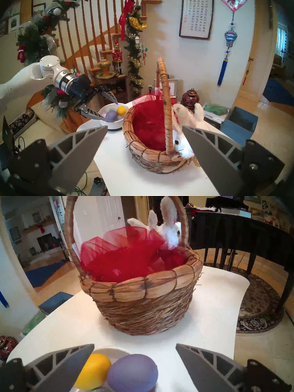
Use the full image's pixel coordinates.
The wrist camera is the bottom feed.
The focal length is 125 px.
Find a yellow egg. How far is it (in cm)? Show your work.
Pixel: (94, 371)
Edges: (85, 390), (104, 355)
Size in the image = sqrt((104 - 85)^2 + (390 - 355)^2) = 40 px
True size: about 4.7 cm
Depth = focal length * true size / size in the image = 125 * 4.7 / 40 = 14.7 cm
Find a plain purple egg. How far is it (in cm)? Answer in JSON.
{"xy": [133, 374], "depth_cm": 11.4}
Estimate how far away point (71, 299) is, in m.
0.39
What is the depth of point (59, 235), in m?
3.61
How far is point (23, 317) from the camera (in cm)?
108.0
